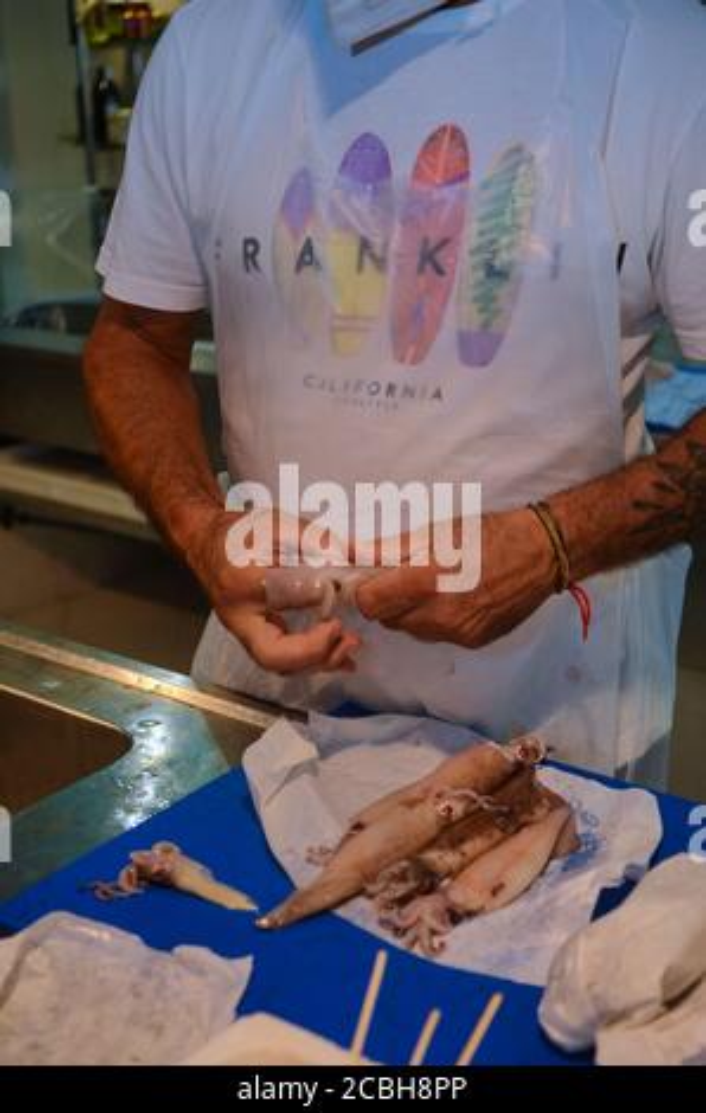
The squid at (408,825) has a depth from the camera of 4.6 feet.
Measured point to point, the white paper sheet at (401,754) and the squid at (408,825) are 0.5 feet apart.
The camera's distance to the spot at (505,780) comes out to 4.7 feet.
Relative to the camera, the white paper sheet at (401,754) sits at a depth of 5.0 feet.
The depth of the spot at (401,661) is 5.2 feet.
